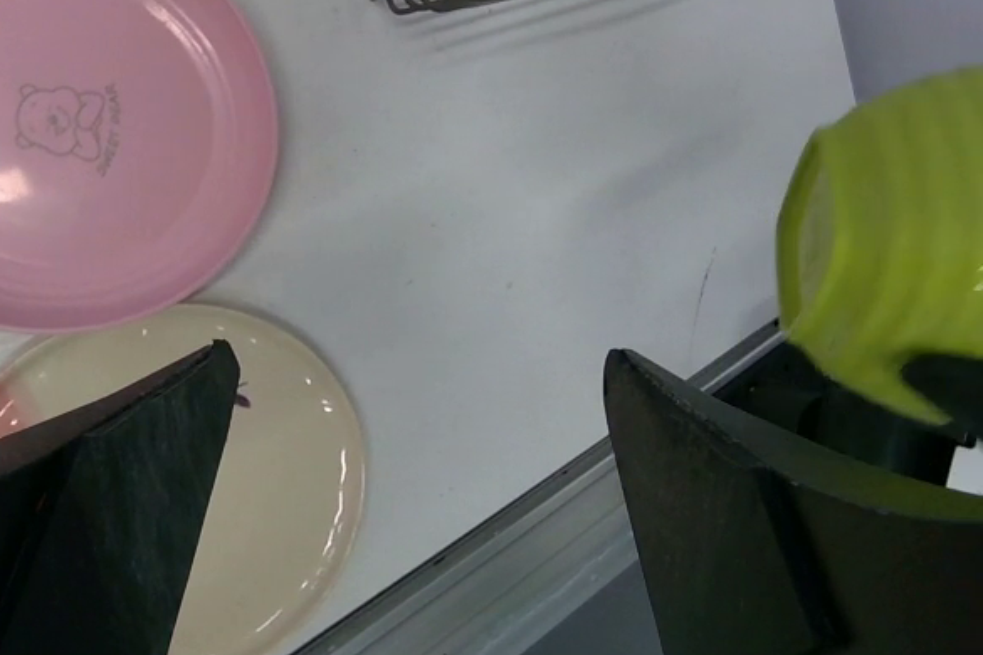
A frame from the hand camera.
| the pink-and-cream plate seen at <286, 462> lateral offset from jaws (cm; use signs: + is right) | -8 |
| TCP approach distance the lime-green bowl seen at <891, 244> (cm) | 4 |
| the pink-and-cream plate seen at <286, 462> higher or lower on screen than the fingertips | lower |
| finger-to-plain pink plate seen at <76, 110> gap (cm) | 26 |
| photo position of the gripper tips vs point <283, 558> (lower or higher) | higher |
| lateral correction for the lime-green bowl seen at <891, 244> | right |
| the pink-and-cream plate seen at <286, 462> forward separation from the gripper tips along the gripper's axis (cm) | 7 |
